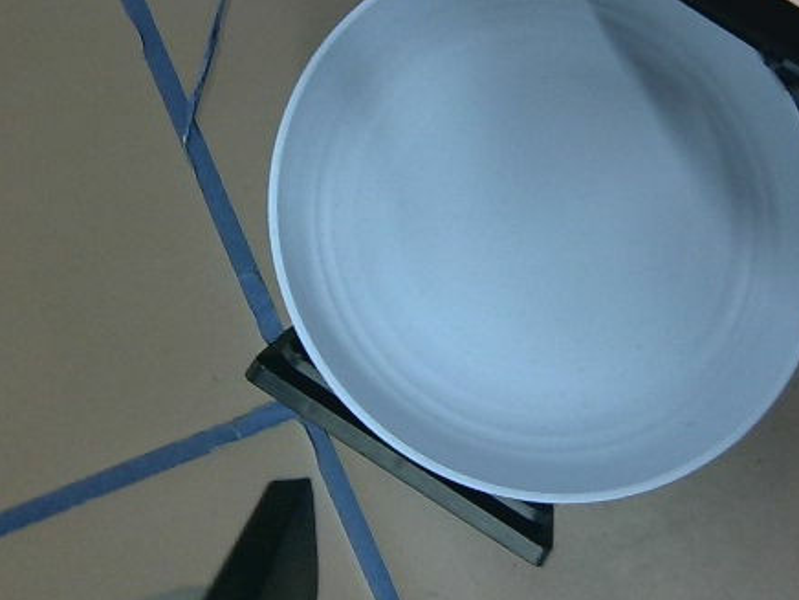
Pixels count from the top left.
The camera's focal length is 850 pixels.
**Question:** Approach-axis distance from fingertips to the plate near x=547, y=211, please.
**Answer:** 18.5 centimetres.

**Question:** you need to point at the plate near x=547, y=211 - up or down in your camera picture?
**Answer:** Up.

